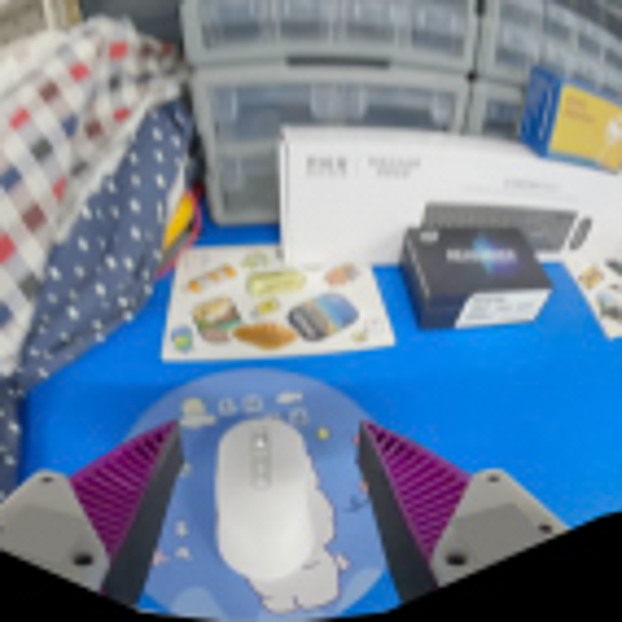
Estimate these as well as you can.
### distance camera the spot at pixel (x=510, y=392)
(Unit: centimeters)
About 31.2 centimeters.

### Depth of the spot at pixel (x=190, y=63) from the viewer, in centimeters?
About 29.1 centimeters.

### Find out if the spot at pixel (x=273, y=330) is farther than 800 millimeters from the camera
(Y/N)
N.

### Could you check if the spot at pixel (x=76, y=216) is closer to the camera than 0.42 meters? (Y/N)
Y.

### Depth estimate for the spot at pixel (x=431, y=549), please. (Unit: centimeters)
About 7.6 centimeters.

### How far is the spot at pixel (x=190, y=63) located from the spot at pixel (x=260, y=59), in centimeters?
About 6.7 centimeters.

